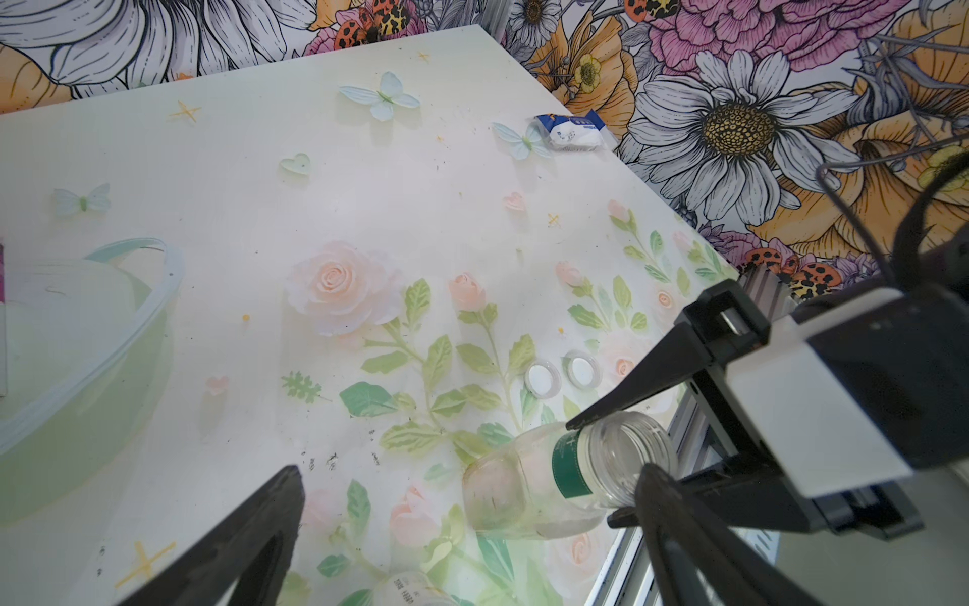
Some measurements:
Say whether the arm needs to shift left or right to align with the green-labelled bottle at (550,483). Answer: Right.
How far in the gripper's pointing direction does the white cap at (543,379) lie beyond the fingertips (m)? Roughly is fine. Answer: 0.25 metres.
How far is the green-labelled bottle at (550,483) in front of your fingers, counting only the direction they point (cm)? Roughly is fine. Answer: 6 centimetres.
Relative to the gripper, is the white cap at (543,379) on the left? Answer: No.
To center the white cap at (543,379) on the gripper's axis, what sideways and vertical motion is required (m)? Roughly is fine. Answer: Right: 0.08 metres; down: 0.17 metres.
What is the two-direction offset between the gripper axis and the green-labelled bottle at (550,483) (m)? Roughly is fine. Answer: Right: 0.04 metres; down: 0.09 metres.
